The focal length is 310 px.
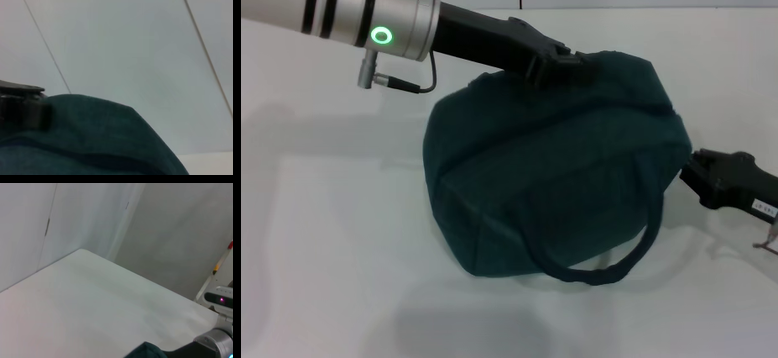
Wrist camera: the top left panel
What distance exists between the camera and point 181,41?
0.491 metres

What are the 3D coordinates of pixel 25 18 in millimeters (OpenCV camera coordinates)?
(-210, -159, 747)

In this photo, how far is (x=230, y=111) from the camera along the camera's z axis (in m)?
0.482

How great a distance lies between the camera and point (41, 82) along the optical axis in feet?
2.647

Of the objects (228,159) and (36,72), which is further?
(36,72)

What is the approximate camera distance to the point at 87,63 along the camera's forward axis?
657mm

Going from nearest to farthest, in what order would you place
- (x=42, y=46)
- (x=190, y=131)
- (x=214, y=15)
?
1. (x=214, y=15)
2. (x=190, y=131)
3. (x=42, y=46)

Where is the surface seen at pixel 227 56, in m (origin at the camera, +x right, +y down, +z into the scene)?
(0.159, -0.045, 0.451)

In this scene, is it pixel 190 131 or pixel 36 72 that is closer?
pixel 190 131

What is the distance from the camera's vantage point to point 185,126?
1.803 feet

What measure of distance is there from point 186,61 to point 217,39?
0.063 m

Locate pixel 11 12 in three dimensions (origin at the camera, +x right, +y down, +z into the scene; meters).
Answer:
(-0.252, -0.180, 0.777)

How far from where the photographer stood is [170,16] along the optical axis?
488 millimetres

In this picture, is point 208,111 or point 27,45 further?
point 27,45

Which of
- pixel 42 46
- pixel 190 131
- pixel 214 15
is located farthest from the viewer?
pixel 42 46

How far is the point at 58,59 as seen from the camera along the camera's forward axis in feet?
2.370

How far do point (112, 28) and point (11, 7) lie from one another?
322 millimetres

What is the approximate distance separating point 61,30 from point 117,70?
16.1 cm

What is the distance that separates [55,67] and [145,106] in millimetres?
260

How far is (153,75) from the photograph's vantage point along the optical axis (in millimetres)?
554

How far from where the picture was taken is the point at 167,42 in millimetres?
509

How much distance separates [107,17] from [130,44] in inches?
2.60

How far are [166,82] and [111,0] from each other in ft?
0.559
